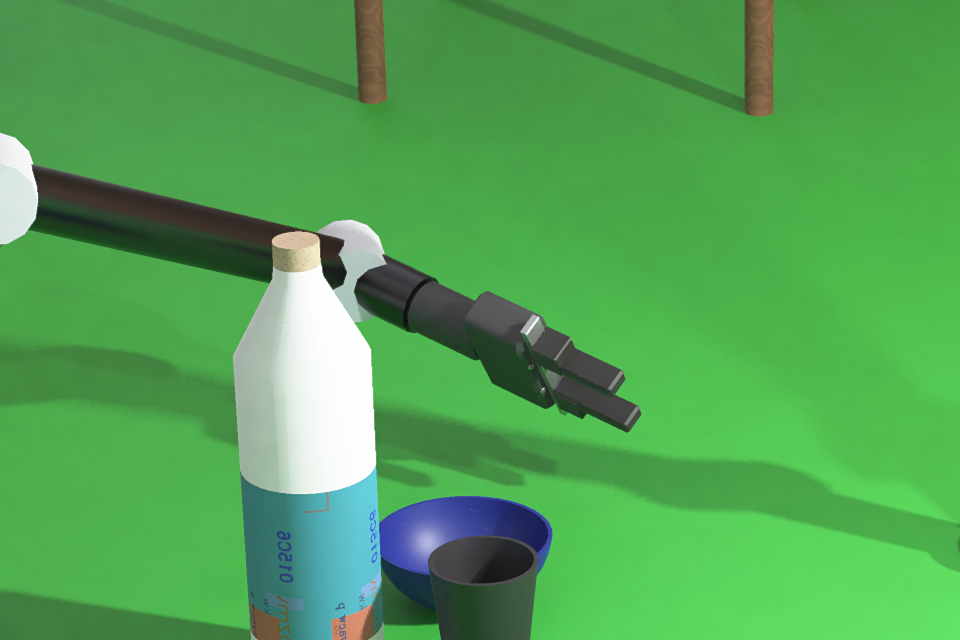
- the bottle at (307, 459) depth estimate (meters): 2.15
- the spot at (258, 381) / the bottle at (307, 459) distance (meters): 0.06
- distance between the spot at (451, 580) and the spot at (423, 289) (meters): 0.38
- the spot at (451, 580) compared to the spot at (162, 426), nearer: spot at (451, 580)
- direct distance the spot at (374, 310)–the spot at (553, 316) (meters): 0.32
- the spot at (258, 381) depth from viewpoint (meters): 2.14
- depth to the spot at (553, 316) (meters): 2.81
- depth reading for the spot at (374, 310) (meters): 2.53
